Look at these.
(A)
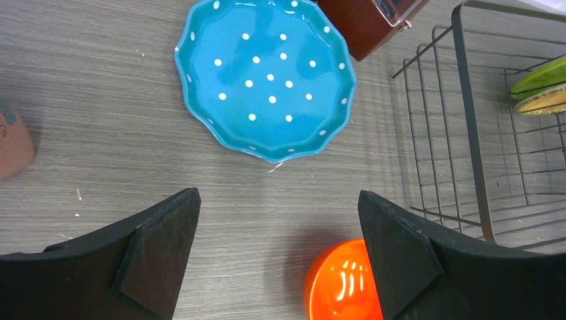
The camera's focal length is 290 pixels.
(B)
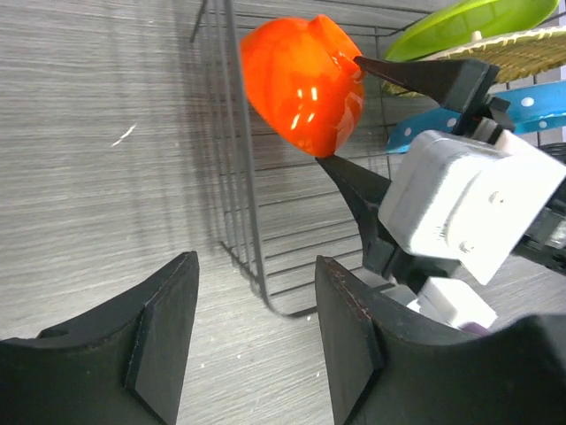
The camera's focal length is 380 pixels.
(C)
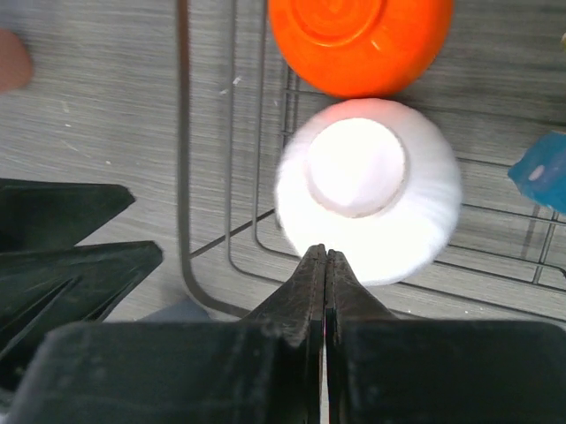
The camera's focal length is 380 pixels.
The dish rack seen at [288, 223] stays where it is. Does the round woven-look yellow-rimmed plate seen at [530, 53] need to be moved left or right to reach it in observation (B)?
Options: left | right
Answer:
left
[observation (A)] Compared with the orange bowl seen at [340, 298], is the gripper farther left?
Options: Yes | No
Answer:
Yes
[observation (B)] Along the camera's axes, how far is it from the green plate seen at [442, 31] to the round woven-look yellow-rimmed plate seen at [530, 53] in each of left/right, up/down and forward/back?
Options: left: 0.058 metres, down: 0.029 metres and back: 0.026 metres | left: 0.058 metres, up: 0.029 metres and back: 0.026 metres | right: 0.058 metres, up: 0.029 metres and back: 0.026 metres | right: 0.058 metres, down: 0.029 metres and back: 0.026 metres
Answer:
right: 0.058 metres, down: 0.029 metres and back: 0.026 metres
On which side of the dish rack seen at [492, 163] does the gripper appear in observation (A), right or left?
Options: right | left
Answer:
left
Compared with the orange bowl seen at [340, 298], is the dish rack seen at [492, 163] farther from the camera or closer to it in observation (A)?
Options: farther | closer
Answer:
farther
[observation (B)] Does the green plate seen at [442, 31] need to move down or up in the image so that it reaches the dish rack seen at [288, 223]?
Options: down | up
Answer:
down
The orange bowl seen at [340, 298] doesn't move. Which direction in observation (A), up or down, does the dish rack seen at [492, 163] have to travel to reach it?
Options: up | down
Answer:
down
